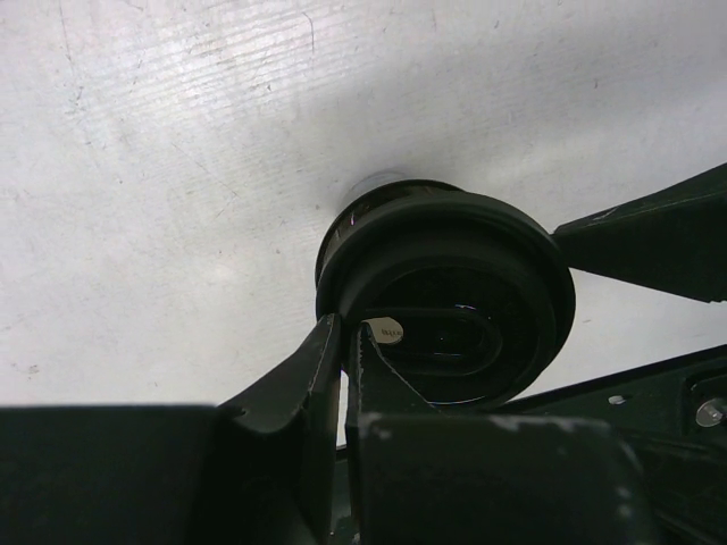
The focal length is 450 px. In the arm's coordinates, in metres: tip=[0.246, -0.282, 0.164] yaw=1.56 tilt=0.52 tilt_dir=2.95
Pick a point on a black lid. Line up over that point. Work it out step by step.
Black lid: pixel (477, 256)
Where the gripper would land: (333, 220)
Error right in the picture: about 0.038 m
Error up in the picture: about 0.029 m, after correcting for the viewing angle (in raw pixels, the point is below the landing spot)
Picture right, in the arm's axes = (cos(yaw), sin(yaw)) = (cos(1.56), sin(1.56)) = (0.011, 1.000)
Picture up, in the arm's axes = (-sin(yaw), cos(yaw)) = (-1.000, 0.011)
Move = error right * picture right + error up * picture up = 0.038 * (0.011, 1.000) + 0.029 * (-1.000, 0.011) = (-0.029, 0.038) m
Goal = tip + move = (0.246, -0.282) + (-0.029, 0.038) = (0.217, -0.244) m
Distance to move = sqrt((-0.029)^2 + 0.038^2) = 0.048 m
Lined up already (within 0.02 m)? 0.048 >= 0.02, so no
